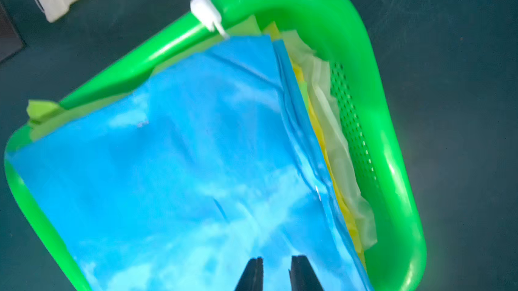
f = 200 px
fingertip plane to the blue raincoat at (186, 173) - 0.063 metres.
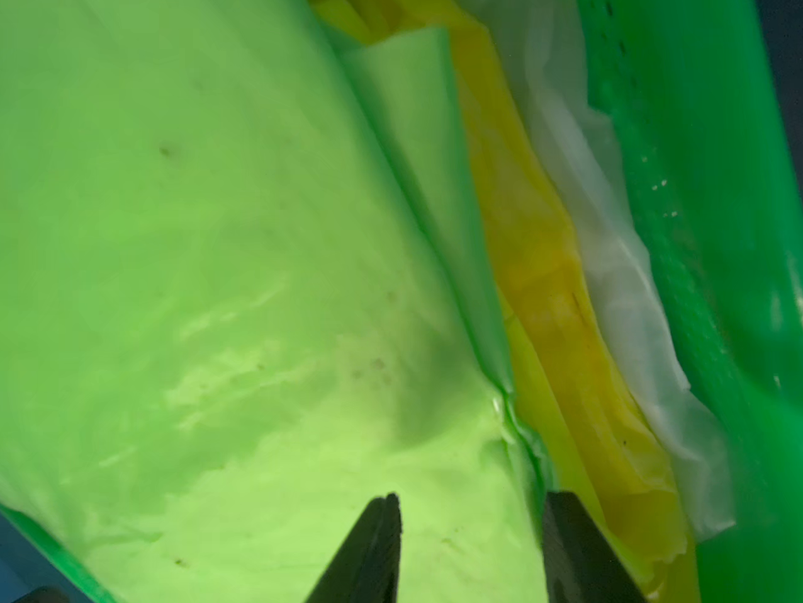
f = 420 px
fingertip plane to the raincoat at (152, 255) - 0.022 metres.
